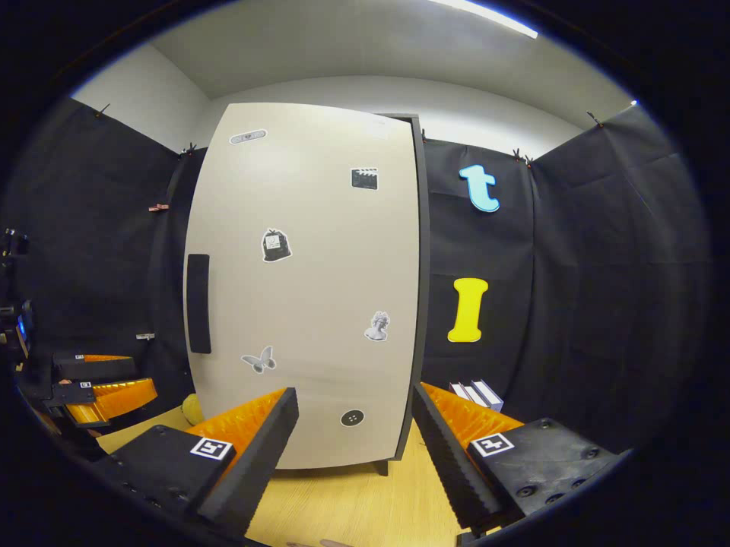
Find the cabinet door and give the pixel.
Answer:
[306, 281]

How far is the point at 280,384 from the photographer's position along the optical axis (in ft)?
0.92

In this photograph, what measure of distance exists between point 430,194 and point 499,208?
12.03 inches

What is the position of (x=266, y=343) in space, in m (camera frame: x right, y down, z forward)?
(-0.122, 0.100, 0.277)

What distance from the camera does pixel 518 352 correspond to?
84.5 centimetres

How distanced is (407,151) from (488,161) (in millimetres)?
808

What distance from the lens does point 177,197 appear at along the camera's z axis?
866 millimetres

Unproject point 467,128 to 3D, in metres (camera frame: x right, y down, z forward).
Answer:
(0.517, -0.814, 0.930)

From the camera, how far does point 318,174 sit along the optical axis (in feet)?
0.99

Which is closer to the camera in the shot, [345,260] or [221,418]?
[221,418]

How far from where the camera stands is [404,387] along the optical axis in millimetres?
335

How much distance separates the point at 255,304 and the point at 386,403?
0.835ft

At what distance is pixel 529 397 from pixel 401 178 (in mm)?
1043

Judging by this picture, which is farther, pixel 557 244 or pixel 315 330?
pixel 557 244

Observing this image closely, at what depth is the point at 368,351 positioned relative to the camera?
12.47 inches

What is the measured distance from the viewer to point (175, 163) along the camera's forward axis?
878mm

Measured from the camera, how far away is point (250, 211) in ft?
0.91
